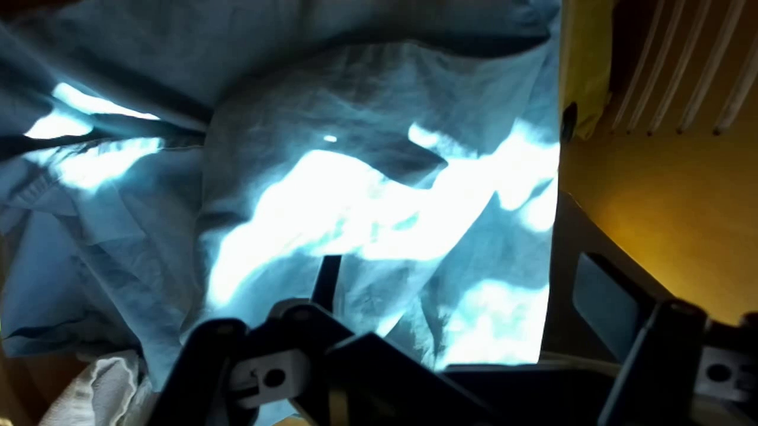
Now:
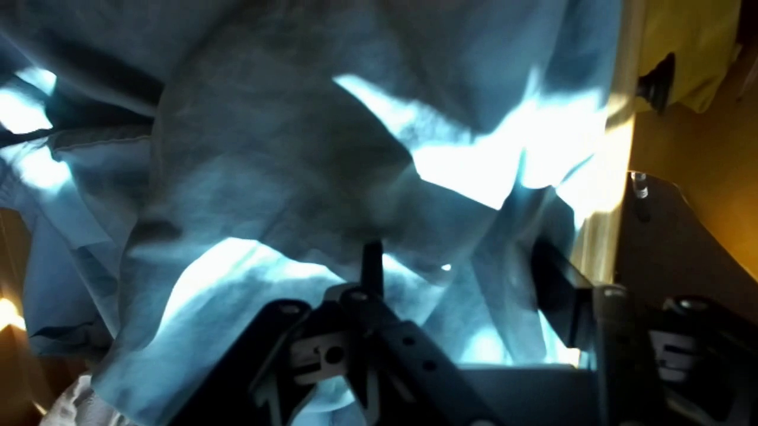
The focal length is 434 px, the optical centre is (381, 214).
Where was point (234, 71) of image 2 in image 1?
[301, 103]
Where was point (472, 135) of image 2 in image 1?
[478, 154]
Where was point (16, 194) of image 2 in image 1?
[42, 195]
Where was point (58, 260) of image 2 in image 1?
[49, 259]
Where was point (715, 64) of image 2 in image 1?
[595, 106]
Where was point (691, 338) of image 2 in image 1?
on the gripper
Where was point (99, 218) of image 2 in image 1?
[136, 214]
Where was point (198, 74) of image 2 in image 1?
[268, 102]
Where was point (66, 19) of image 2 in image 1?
[103, 41]
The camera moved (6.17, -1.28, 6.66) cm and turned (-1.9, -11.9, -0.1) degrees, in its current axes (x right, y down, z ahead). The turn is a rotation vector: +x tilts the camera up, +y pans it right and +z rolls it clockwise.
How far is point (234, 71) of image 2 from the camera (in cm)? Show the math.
Same point in image 1: (301, 103)
Lens distortion: small
With the camera's turn undone = (301, 103) rotated by (1.9, 11.9, 0.1) degrees = (392, 89)
Shift in x = 392 - 234 = 158 px
Pixels from centre = 392 - 381 = 11 px
Depth = (focal length × move right - pixels from centre × move ahead) / shift = (434 × 6.17 - 11 × 6.66) / 158 = (2677.78 - 73.26) / 158 = 2604.52 / 158 = 16.5 cm
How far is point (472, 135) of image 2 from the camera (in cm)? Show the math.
Same point in image 1: (478, 154)
Lens distortion: small
With the camera's turn undone = (478, 154) rotated by (1.9, 11.9, 0.1) degrees = (580, 135)
Shift in x = 580 - 472 = 108 px
Pixels from centre = 580 - 381 = 199 px
Depth = (focal length × move right - pixels from centre × move ahead) / shift = (434 × 6.17 - 199 × 6.66) / 108 = (2677.78 - 1325.34) / 108 = 1352.44 / 108 = 12.5 cm
